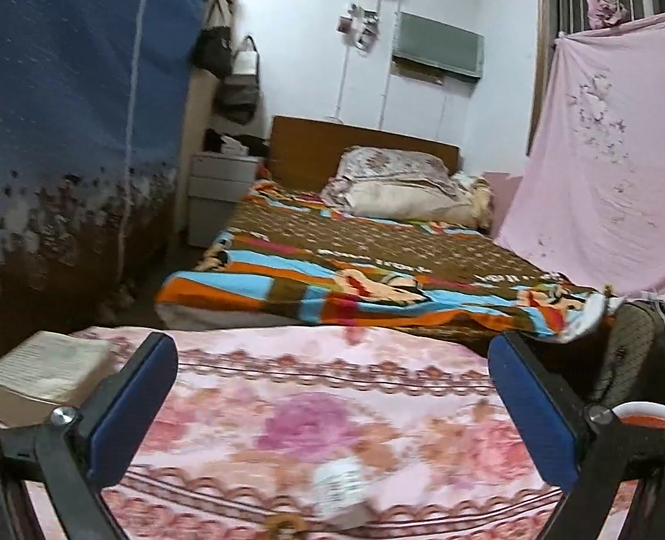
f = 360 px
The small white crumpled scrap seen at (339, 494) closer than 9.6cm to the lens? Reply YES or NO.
NO

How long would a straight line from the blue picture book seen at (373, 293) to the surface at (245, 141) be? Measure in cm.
No blue picture book in view, so I can't say.

